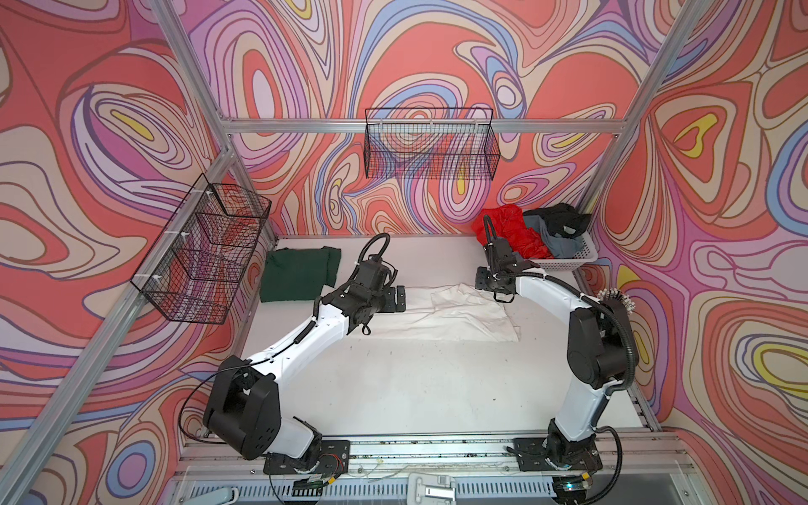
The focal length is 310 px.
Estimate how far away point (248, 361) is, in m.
0.451
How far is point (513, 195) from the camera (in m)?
1.158
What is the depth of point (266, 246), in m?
1.259
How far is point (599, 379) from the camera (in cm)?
50.2
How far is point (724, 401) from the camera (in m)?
0.653
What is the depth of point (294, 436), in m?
0.580
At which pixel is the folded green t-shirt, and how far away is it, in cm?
(283, 277), 108.7 cm
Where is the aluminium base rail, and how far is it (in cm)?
(669, 473), 72.8 cm
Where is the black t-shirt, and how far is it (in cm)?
(564, 221), 113.5 cm
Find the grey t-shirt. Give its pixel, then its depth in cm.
(559, 246), 107.6 cm
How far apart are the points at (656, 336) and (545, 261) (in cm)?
36.6
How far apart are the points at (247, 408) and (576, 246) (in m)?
1.115
